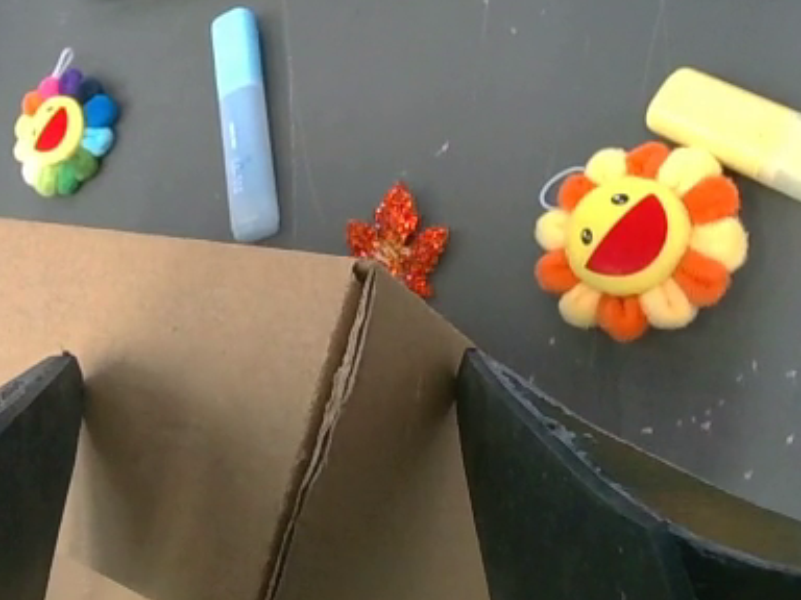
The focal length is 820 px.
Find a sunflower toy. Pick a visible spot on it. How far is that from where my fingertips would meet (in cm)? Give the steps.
Where the fingertips would meet: at (271, 374), depth ≈ 14.9 cm
Sunflower toy: at (641, 236), depth ≈ 25.7 cm
Ahead = object depth − fingertip depth = 25.7 − 14.9 = 10.8 cm
Right of the fingertips ≈ 11.4 cm
Down from the fingertips ≈ -2.9 cm
Total distance = √(ahead² + right² + down²) = √(10.8² + 11.4² + (-2.9)²) = 16.0 cm
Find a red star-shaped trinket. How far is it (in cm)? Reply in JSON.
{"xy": [409, 255], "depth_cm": 31.9}
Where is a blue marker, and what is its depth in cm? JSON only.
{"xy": [243, 115], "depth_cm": 37.8}
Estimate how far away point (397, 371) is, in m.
0.133
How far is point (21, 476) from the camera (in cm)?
11.5
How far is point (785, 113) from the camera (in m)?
0.246
